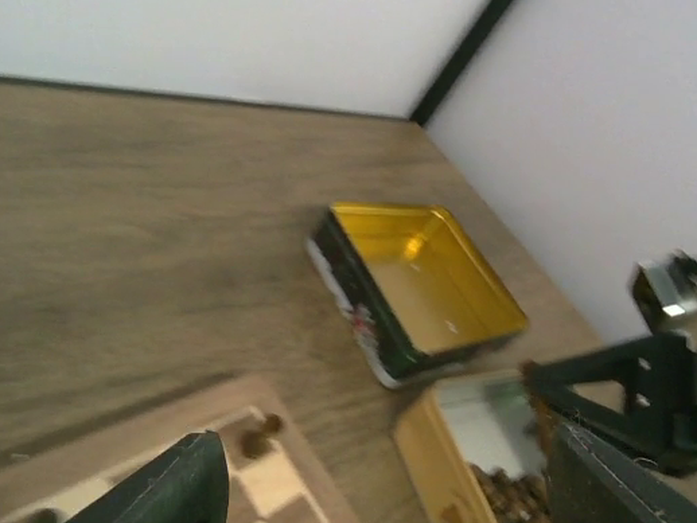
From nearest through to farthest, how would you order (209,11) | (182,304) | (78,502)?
(78,502) < (182,304) < (209,11)

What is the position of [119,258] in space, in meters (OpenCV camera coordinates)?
(-0.169, -0.002, 0.401)

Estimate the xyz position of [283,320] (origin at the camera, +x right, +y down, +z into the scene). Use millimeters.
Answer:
(-53, 49, 438)

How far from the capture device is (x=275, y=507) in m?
0.303

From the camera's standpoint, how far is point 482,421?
0.464 m

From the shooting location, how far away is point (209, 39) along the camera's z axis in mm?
585

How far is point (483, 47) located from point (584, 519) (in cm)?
84.6

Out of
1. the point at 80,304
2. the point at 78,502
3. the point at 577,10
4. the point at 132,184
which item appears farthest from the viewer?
the point at 577,10

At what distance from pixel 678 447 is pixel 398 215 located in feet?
1.169

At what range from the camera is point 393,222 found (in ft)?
1.841

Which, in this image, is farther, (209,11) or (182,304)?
(209,11)

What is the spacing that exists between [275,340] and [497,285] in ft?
0.816

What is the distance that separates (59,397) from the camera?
0.314 metres

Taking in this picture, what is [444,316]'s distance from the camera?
54.1cm

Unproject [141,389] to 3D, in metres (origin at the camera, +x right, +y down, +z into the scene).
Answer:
(-0.131, 0.081, 0.341)

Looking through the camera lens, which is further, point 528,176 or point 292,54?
point 528,176

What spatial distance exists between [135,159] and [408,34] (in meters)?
0.448

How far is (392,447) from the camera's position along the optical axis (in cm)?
40.3

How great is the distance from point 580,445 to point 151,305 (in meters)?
0.355

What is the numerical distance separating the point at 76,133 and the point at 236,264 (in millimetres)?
178

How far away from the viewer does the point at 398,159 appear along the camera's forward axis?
2.431 feet

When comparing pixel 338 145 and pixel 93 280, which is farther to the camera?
pixel 338 145

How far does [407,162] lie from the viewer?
2.459ft
